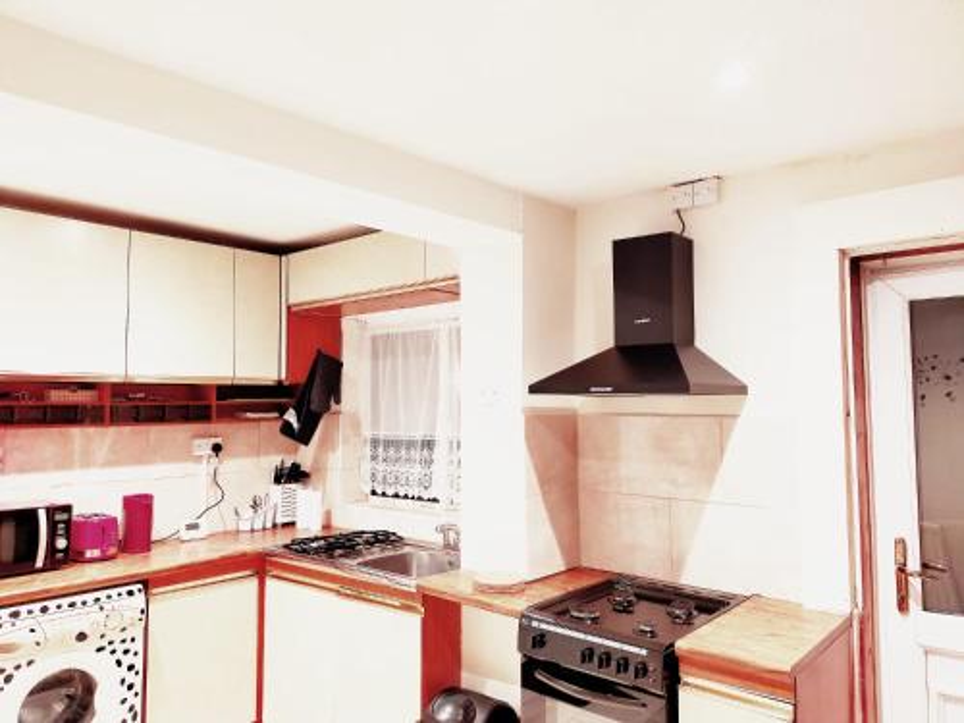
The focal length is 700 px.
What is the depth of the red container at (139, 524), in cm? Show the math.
Edges: (138, 493), (136, 553)
Actual span: about 26.9 cm
Apparent span = sqrt((138 - 136)^2 + (553 - 493)^2) = 60 px
Distance from the camera = focal length * actual span / apparent span = 700 * 26.9 / 60 = 313.8 cm
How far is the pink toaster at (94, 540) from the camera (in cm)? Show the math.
Edges: (70, 537), (119, 537)
Actual span: about 20.4 cm
Apparent span = 119 - 70 = 49 px
Distance from the camera = focal length * actual span / apparent span = 700 * 20.4 / 49 = 291.4 cm
